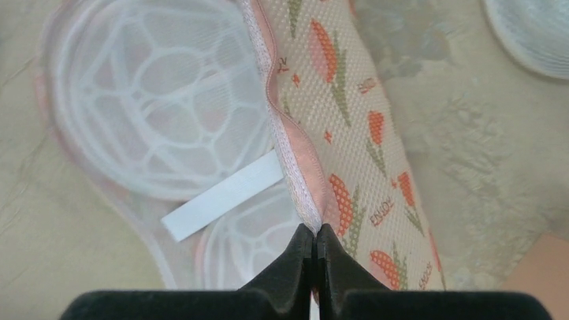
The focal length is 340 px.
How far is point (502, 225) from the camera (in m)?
0.304
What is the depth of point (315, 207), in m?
0.138
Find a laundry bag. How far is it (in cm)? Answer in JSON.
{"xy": [215, 106], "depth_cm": 25.1}
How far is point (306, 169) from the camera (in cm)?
14.3
